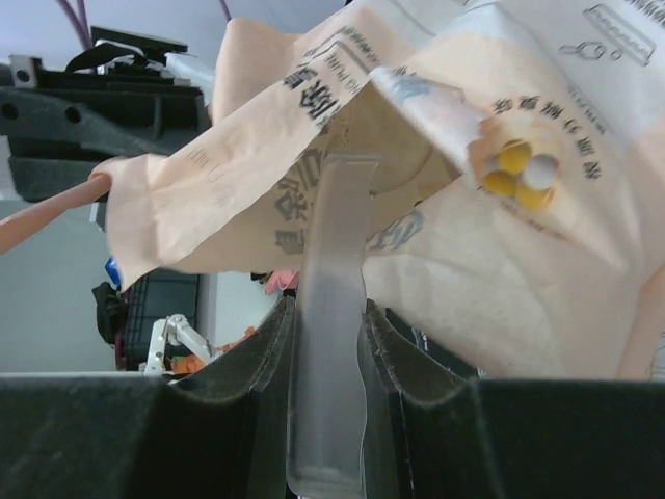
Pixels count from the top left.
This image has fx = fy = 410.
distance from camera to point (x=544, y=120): 4.4 in
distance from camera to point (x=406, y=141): 6.7 in
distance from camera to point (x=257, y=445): 2.6 in
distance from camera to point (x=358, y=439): 4.4 in
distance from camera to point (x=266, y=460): 2.9 in
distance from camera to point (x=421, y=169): 7.0 in
